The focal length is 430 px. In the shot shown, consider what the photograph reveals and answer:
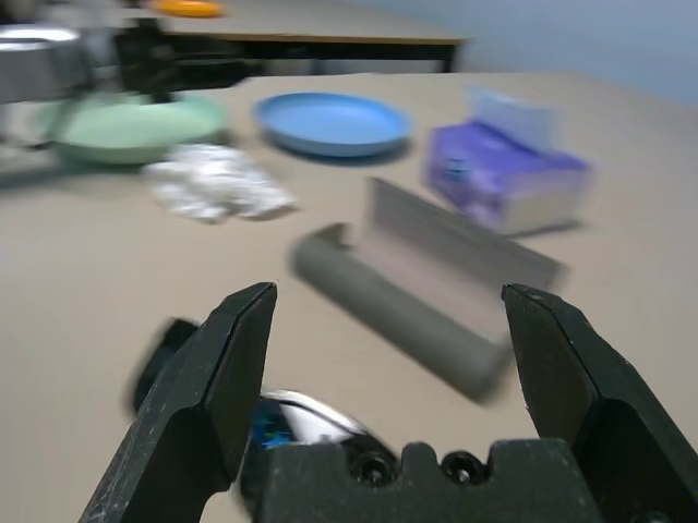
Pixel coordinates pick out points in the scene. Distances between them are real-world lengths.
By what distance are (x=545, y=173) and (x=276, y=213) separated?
22.8cm

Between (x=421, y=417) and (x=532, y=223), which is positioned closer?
(x=421, y=417)

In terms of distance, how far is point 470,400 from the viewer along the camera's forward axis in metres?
0.229

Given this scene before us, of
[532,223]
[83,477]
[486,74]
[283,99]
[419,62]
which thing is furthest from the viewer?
[419,62]

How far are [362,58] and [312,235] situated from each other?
1215mm

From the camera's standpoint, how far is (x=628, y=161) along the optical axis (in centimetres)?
59.1

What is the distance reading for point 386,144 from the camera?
47.8 cm

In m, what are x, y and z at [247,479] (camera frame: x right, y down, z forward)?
(-0.040, 0.091, 0.176)

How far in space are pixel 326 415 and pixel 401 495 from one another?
15.8 centimetres

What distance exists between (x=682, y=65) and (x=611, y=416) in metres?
1.511

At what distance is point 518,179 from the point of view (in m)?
0.351

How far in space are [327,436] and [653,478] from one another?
14.6cm

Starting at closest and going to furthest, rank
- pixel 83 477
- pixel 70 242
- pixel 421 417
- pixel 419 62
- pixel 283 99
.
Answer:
pixel 83 477 < pixel 421 417 < pixel 70 242 < pixel 283 99 < pixel 419 62

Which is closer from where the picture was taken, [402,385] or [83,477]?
[83,477]

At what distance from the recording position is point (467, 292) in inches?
11.97

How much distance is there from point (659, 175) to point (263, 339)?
0.636 metres

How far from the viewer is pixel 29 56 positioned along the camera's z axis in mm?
313

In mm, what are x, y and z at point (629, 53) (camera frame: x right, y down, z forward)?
(856, -615, 1280)

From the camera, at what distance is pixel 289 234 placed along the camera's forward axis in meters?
0.341

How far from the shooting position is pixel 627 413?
7.5cm

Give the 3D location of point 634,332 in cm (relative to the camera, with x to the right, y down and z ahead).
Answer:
(19.8, 5.0, 29.2)

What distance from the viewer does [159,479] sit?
0.226 ft

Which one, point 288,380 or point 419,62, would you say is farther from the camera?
point 419,62
